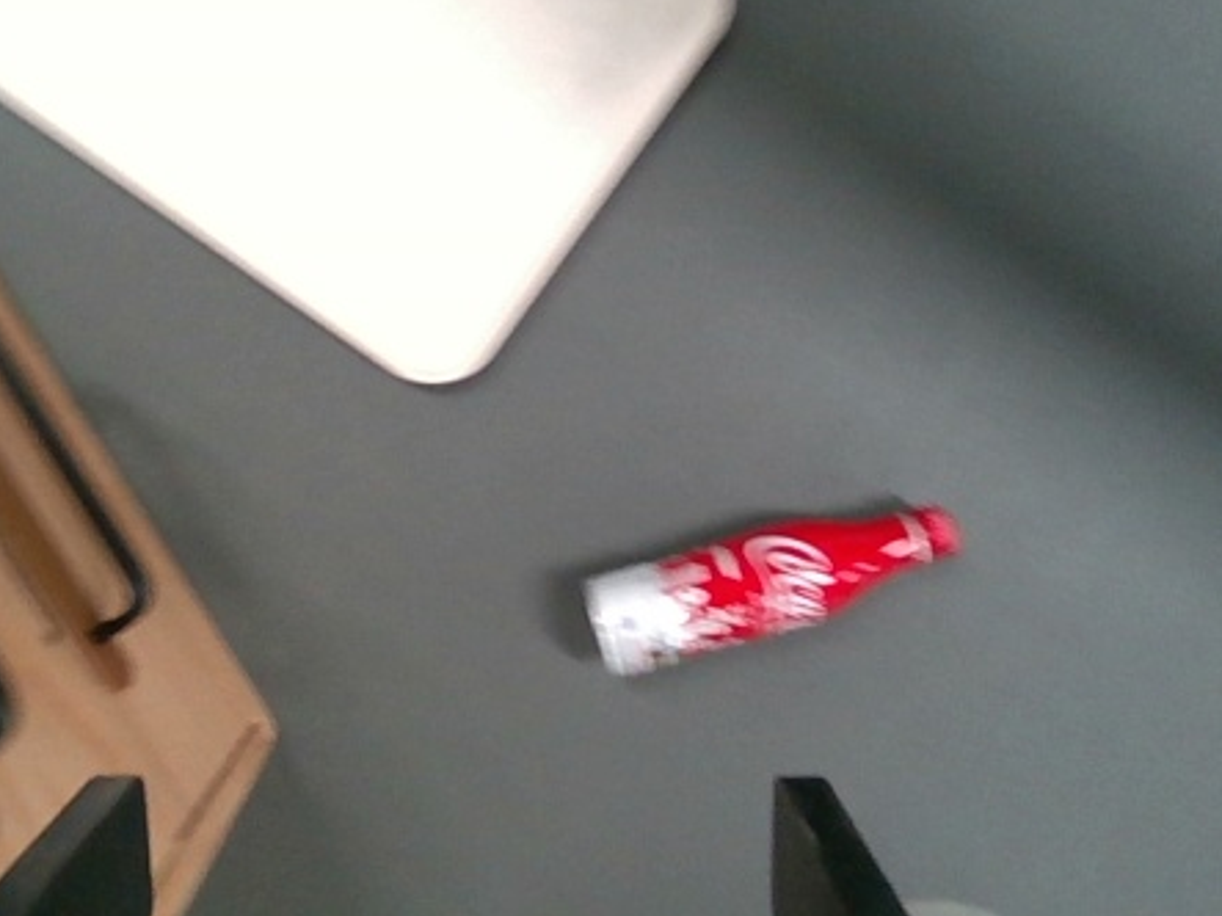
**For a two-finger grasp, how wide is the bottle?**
Best guess: 5.4 cm.

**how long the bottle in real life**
around 19.6 cm

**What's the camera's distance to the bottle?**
Estimated at 53.2 cm.

